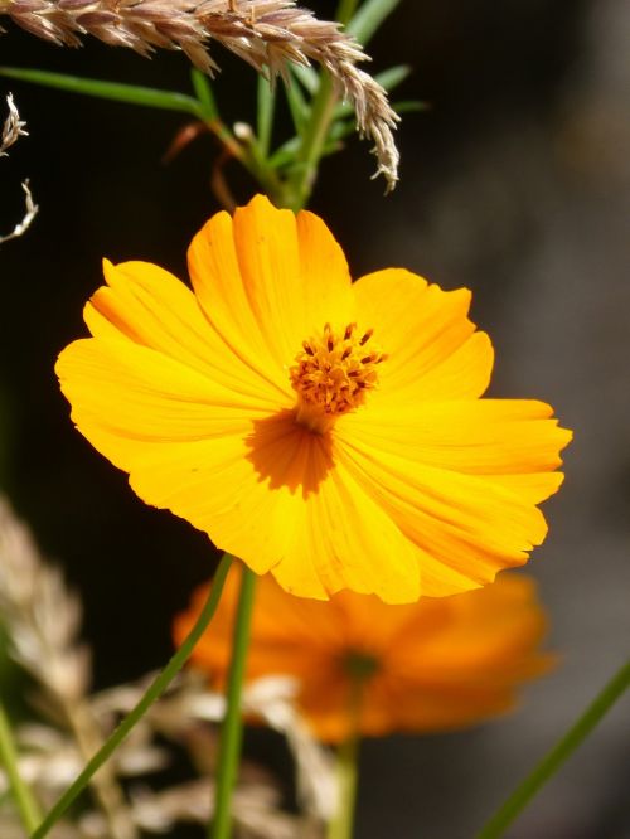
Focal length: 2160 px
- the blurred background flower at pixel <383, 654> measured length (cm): 5.6
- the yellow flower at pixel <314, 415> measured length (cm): 5.6
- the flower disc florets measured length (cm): 1.3
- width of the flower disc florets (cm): 0.9
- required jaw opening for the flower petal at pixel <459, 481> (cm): 2.2
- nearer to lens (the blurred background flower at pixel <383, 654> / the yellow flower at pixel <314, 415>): yellow flower
